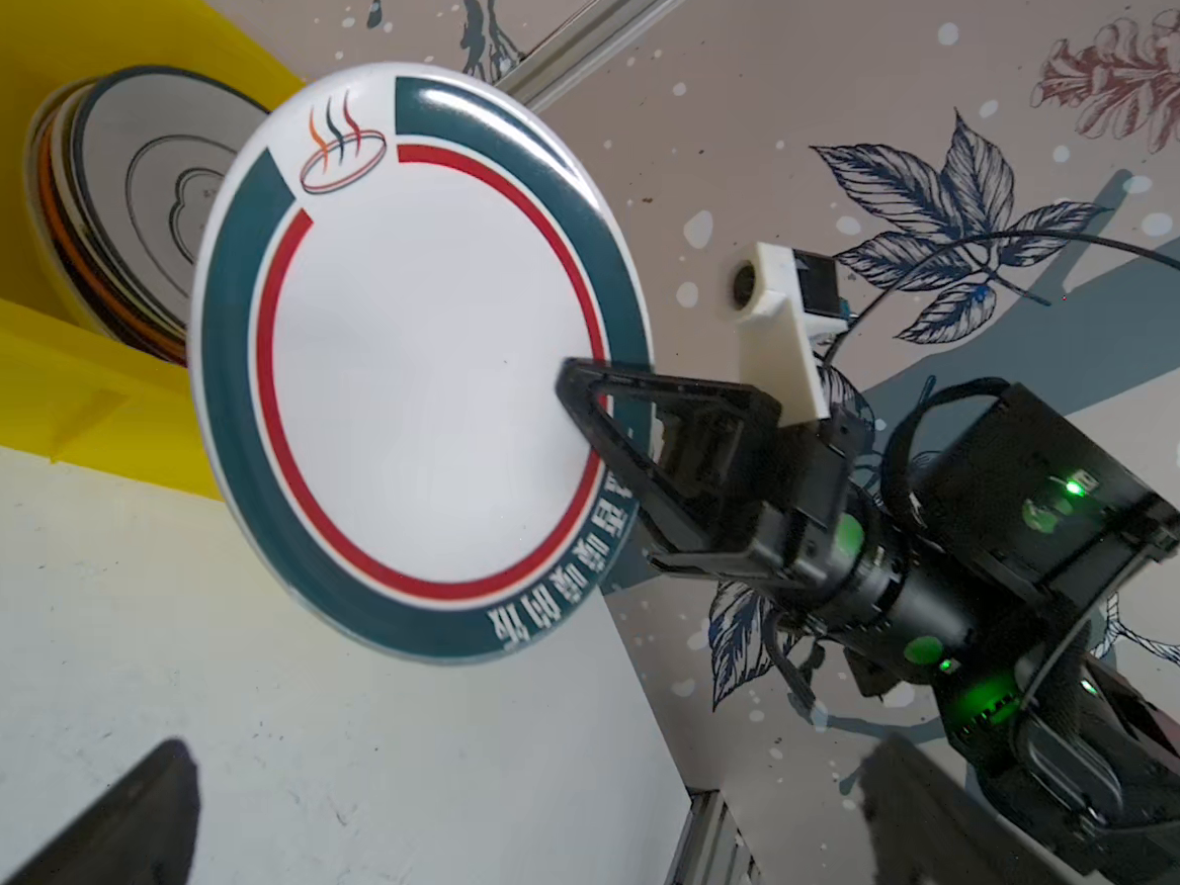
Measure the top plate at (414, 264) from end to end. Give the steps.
Physical size ≈ 17.0 cm
Edge pixels: (389, 649), (447, 74)
Apparent size = √((447 - 389)² + (649 - 74)²) = 578 px
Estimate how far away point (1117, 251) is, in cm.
53.1
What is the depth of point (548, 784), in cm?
50.5
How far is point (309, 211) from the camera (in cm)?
19.8
